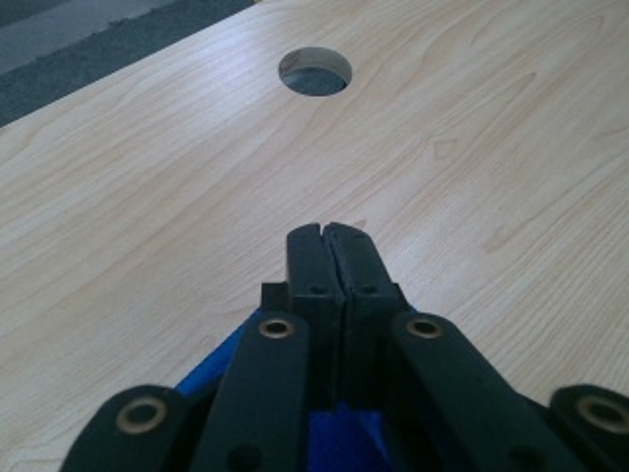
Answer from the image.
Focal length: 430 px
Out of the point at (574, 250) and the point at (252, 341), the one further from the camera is the point at (574, 250).
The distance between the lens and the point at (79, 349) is 7.1 inches.
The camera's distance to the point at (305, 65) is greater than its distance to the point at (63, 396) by 4.7 inches.
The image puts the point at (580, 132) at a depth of 10.8 inches.
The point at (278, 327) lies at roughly 3.0 inches from the camera.
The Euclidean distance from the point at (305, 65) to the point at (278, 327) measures 9.9 inches.
